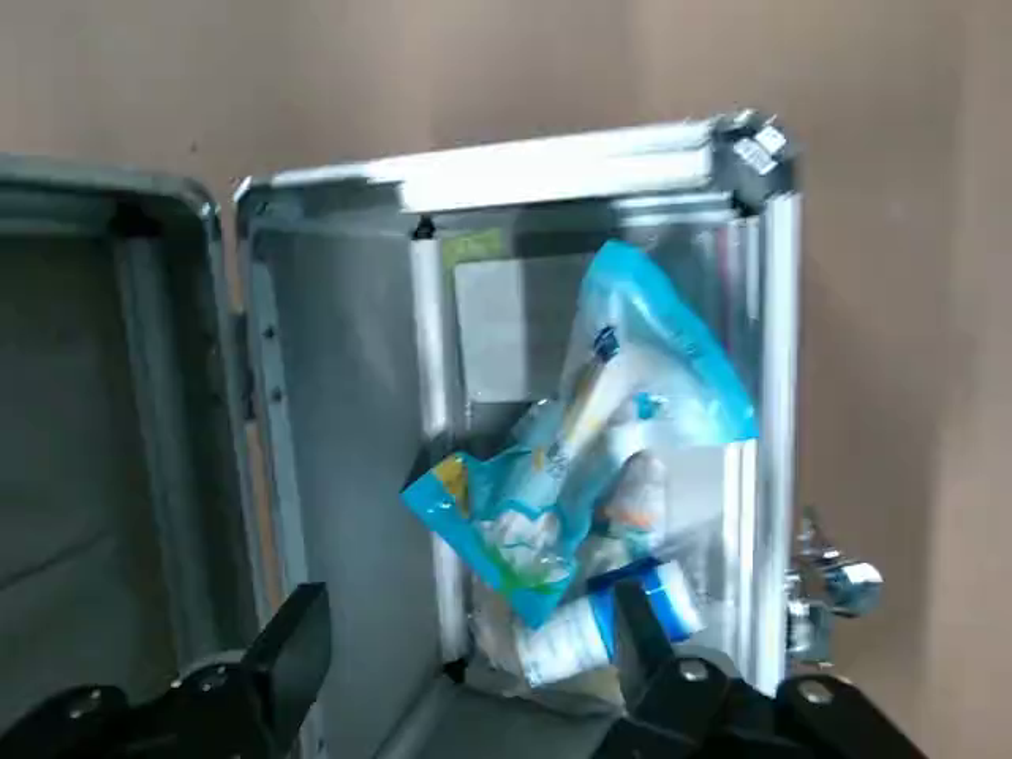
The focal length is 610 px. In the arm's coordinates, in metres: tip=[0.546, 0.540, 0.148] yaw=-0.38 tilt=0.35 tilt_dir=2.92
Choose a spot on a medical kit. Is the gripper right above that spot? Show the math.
Medical kit: pixel (778, 397)
Spot straight below the gripper: (574, 473)
Offset right in the picture ~ 0.069 m
Offset up in the picture ~ 0.051 m
Picture right, in the arm's axes = (cos(yaw), sin(yaw)) = (cos(-0.38), sin(-0.38)) = (0.929, -0.371)
Picture up, in the arm's axes = (-sin(yaw), cos(yaw)) = (0.371, 0.929)
Move = offset right * picture right + offset up * picture up = 0.069 * (0.929, -0.371) + 0.051 * (0.371, 0.929) = (0.083, 0.022) m
Goal = tip + move = (0.546, 0.540) + (0.083, 0.022) = (0.629, 0.562) m
Distance to move = sqrt(0.083**2 + 0.022**2) = 0.086 m
Lined up (within 0.02 m)? 0.086 >= 0.02, so no
